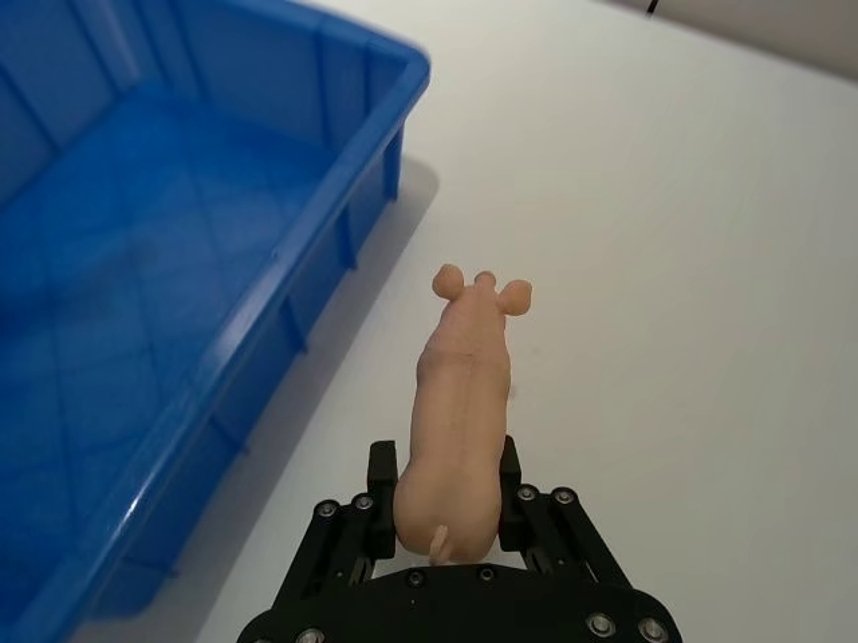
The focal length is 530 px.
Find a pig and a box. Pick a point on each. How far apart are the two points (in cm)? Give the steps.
Pig: pixel (456, 389), depth ≈ 15.2 cm
Box: pixel (404, 68), depth ≈ 22.0 cm
Offset across the image ≈ 12.7 cm
Depth offset = 22.0 - 15.2 = 6.8 cm
Straight-line distance = √(offset across the image² + depth offset²) = √(12.7² + 6.8²) = 14.4 cm
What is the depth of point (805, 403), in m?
0.240
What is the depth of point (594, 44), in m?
0.352
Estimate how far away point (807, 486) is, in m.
0.221
